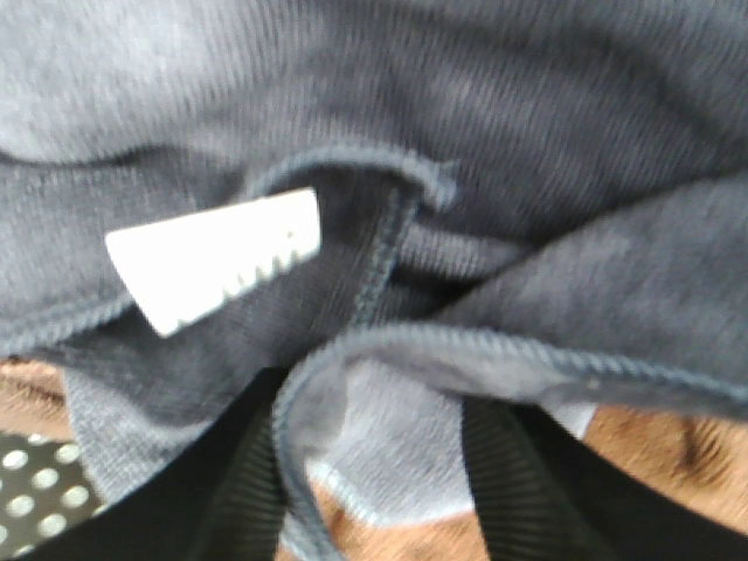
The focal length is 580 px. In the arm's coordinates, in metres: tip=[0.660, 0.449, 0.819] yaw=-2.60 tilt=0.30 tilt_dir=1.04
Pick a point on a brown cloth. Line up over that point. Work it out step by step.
Brown cloth: at (692, 458)
Spot straight below the gripper: (371, 406)
Gap right in the picture ≈ 0.068 m
Gap up in the picture ≈ -0.012 m
Picture right, in the arm's axes = (cos(yaw), sin(yaw)) = (cos(-2.60), sin(-2.60)) = (-0.857, -0.516)
Picture up, in the arm's axes = (-sin(yaw), cos(yaw)) = (0.516, -0.857)
Move = gap right × picture right + gap up × picture up = 0.068 × (-0.857, -0.516) + (-0.012) × (0.516, -0.857) = (-0.064, -0.025) m
Goal = tip + move = (0.660, 0.449) + (-0.064, -0.025) = (0.596, 0.424) m
Distance to move = √((-0.064)² + (-0.025)²) = 0.069 m
Lined up before the move (within 0.02 m)? 0.069 ≥ 0.02, so no
